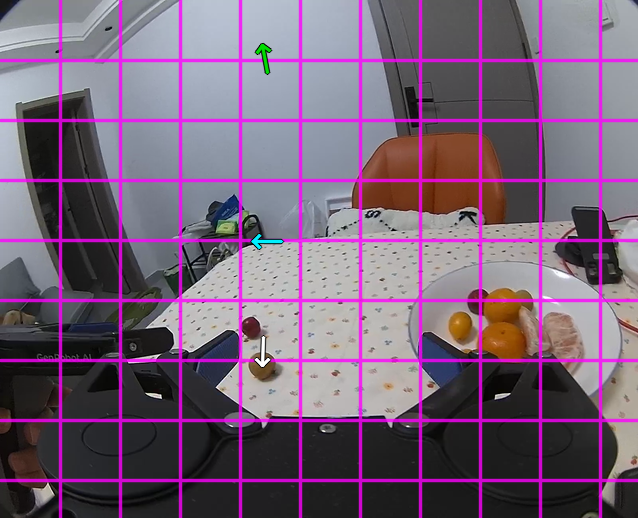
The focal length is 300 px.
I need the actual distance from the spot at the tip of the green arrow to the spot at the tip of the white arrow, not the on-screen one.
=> 190.3 centimetres
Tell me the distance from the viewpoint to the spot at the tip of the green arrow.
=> 145.2 centimetres
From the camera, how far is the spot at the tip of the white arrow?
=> 26.6 centimetres
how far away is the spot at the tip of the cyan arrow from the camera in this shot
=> 196.9 centimetres
